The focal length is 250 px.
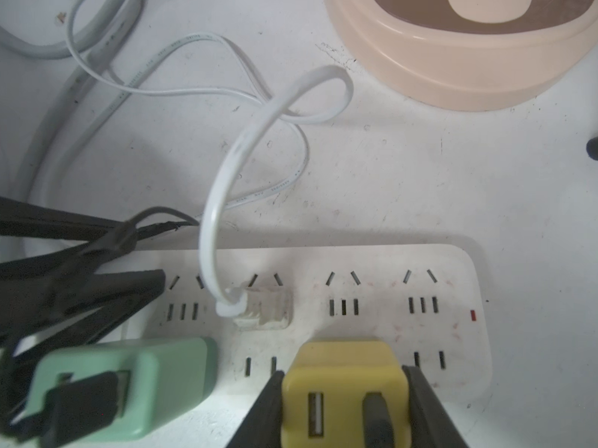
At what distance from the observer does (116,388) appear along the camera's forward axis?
0.091 m

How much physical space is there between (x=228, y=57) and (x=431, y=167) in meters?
0.168

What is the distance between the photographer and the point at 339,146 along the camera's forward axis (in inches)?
7.02

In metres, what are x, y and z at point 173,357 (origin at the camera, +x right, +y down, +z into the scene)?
(-0.052, 0.052, 0.107)

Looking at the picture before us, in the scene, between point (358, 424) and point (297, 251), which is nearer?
point (358, 424)

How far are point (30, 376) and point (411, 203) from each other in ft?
0.686

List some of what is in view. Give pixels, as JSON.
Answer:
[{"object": "flat white cord", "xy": [220, 186]}, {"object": "power strip", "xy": [376, 334]}]

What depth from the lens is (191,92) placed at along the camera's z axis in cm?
19.1

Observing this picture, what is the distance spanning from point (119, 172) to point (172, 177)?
0.038m

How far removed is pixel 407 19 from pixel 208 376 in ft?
0.737

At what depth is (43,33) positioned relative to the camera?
8.08 inches

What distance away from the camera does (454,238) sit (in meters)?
0.164

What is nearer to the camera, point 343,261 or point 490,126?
point 343,261

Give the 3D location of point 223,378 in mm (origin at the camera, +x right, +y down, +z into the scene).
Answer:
(-38, 75, 131)

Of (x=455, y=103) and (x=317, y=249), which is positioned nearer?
(x=317, y=249)

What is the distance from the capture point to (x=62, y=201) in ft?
0.601

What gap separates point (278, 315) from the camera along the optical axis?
0.127 m

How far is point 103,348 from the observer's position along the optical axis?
0.103 m
